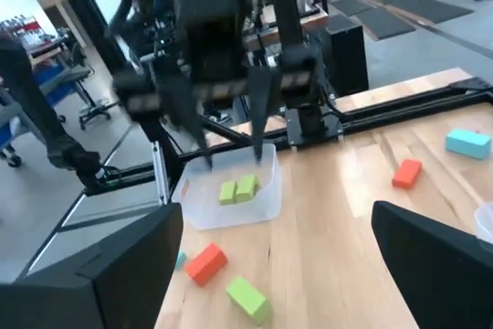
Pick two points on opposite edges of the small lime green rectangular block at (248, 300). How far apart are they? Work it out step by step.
Real span ≈ 3.1 cm
Edges: (241, 308), (258, 291)
Apparent span = √((258 - 241)² + (308 - 291)²) = 24 px
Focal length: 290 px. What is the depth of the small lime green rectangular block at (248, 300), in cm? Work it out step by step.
Depth = focal length · real span / apparent span = 290 · 3.1 / 24 = 37.5 cm
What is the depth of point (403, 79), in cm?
250.0
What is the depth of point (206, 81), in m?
0.265
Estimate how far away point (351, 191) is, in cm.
52.7
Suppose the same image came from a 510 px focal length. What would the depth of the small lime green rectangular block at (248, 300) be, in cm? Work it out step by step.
Depth = focal length · real span / apparent span = 510 · 3.1 / 24 = 65.9 cm
